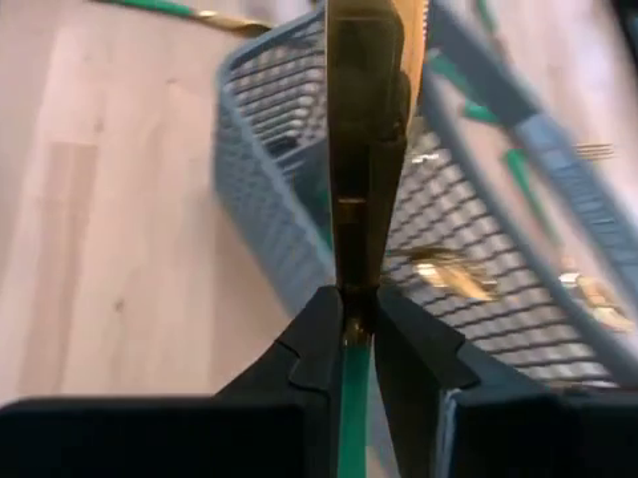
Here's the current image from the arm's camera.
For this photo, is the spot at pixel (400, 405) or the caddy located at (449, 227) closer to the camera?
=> The nearer one is the spot at pixel (400, 405).
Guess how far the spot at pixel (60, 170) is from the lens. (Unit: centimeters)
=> Somewhere near 32.1 centimeters.
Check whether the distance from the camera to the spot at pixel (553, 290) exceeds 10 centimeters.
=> yes
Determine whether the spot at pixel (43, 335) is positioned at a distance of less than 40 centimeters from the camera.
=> yes
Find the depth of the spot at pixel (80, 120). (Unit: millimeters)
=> 338 millimeters, roughly.
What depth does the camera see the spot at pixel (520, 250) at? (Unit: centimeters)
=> It's about 21.9 centimeters away.
